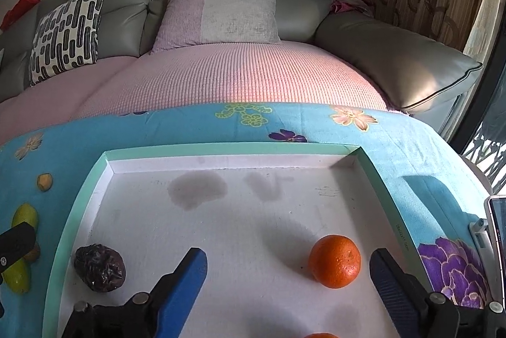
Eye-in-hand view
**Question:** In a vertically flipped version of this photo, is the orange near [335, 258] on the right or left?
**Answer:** right

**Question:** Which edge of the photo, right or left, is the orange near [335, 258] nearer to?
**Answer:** right

